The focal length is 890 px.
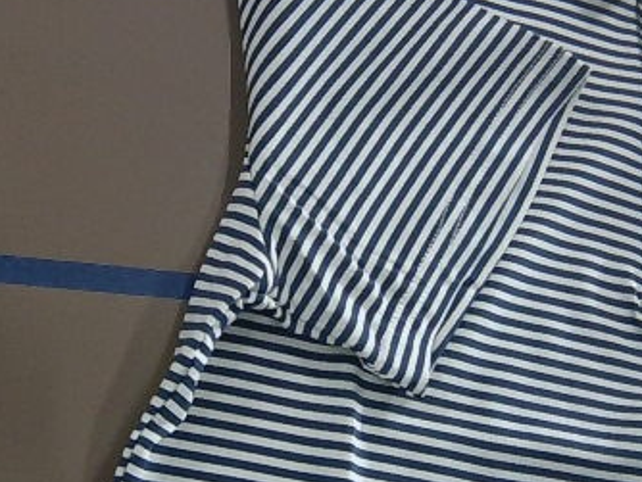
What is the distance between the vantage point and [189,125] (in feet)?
1.097

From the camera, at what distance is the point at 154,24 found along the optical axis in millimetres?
343

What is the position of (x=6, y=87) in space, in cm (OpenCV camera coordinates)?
(-11.2, -5.5, 31.7)

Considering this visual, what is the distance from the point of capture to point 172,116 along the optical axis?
0.334 meters

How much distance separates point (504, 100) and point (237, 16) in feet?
0.377

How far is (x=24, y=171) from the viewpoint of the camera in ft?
1.015

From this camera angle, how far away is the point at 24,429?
28.2cm

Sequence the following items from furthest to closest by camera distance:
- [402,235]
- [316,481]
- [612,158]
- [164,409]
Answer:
[612,158]
[402,235]
[316,481]
[164,409]

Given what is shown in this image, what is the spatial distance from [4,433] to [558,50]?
267mm

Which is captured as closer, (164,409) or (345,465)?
(164,409)

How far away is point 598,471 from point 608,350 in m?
0.049

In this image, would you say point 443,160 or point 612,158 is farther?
point 612,158

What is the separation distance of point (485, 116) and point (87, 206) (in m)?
0.166

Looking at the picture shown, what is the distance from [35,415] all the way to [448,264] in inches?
6.33

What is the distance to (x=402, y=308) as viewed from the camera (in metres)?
0.330

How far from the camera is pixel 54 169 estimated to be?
0.313m

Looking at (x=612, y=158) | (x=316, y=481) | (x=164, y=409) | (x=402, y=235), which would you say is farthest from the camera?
(x=612, y=158)

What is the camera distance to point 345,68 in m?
0.362

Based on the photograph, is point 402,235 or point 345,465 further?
point 402,235

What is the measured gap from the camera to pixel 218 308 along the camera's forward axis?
0.297m

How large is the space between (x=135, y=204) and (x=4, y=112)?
0.056m

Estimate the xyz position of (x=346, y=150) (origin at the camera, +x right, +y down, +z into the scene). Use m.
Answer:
(0.010, -0.034, 0.348)

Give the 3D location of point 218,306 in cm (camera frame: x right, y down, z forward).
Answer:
(-3.4, 2.2, 29.7)
